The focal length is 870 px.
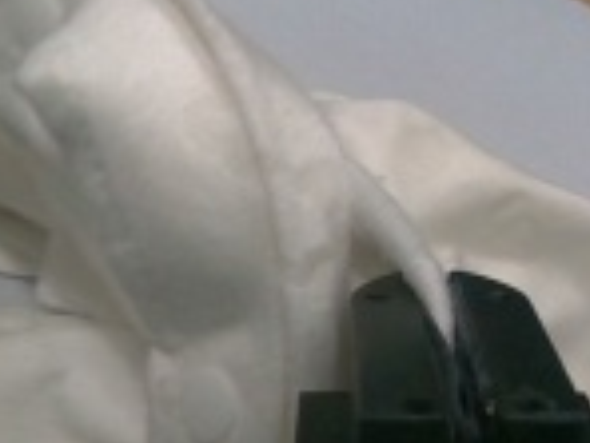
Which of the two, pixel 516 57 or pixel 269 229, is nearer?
pixel 269 229

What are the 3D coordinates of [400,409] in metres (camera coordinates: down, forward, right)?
(0.017, 0.078, 0.010)

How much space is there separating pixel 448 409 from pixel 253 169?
0.051 meters

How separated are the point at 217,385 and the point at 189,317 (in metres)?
0.011

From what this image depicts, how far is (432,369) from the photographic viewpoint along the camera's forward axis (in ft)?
0.283

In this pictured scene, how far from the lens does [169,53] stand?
0.400 ft

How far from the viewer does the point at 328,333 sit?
12.3cm

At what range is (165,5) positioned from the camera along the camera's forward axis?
0.421 ft

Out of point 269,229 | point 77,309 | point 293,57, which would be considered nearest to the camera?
point 269,229

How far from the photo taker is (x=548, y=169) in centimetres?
31.9

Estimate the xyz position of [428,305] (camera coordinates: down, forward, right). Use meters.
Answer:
(0.011, 0.108, 0.017)

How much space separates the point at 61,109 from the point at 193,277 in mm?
28

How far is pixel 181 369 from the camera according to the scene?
0.437ft

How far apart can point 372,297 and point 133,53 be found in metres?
0.046

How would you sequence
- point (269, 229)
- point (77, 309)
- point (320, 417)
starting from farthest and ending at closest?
point (77, 309) → point (269, 229) → point (320, 417)

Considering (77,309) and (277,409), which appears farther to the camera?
(77,309)

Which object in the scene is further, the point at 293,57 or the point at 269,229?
the point at 293,57

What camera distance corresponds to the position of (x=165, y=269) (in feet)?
0.397

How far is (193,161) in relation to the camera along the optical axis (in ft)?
0.381

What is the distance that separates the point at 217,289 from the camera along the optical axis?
122mm

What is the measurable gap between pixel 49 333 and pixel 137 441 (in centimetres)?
3.7

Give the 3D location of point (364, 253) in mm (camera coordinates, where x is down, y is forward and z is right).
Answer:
(5, 126, 10)
